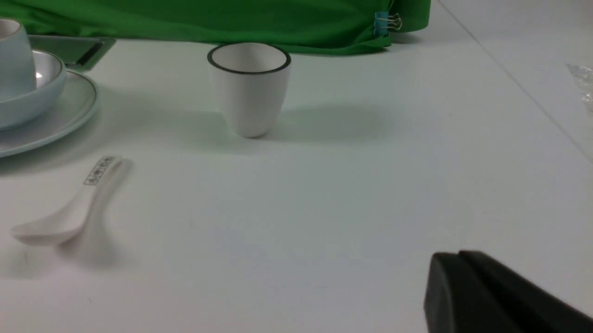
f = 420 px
* **the cup located at (x=258, y=100) width across:** 0.069 meters.
* **spatial distance the spoon located at (x=50, y=230) to the cup located at (x=258, y=100):** 0.196 meters.
